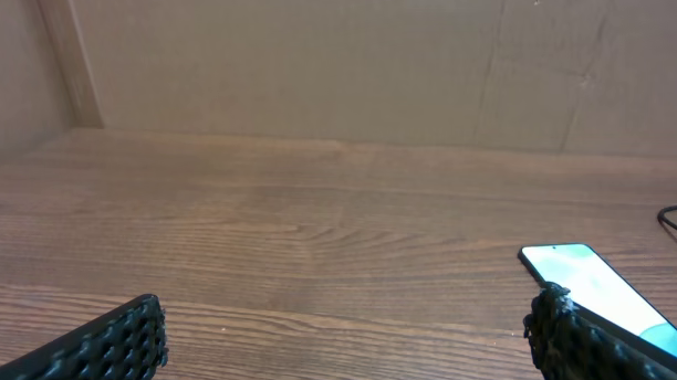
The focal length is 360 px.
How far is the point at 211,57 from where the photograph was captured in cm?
57.9

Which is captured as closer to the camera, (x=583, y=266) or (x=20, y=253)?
(x=583, y=266)

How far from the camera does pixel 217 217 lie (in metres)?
0.42

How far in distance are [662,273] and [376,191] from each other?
306 millimetres

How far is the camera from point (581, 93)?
0.55 metres

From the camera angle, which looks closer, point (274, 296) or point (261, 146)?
point (274, 296)

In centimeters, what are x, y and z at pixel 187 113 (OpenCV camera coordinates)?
(-26.6, -13.6, 63.1)

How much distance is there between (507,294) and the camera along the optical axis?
325 mm

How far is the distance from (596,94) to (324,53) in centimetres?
42.7

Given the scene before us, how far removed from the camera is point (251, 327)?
294 millimetres

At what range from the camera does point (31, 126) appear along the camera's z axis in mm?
591

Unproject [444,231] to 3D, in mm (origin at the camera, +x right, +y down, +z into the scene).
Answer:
(119, 47, 406)

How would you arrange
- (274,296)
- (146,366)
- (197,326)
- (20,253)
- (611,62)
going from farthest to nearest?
(611,62) → (20,253) → (274,296) → (197,326) → (146,366)

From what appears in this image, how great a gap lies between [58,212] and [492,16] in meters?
0.63

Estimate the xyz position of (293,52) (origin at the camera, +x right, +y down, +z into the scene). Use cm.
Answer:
(-7.0, -21.7, 56.3)

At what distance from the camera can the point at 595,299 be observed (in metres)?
0.31

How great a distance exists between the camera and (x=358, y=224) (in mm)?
415

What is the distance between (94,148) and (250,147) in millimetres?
259

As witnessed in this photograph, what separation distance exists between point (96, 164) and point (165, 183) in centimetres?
14.4

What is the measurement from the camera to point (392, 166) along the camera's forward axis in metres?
0.54

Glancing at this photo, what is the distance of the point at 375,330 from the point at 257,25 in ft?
1.56

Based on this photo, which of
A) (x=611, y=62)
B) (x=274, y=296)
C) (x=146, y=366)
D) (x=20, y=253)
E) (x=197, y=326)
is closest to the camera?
(x=146, y=366)
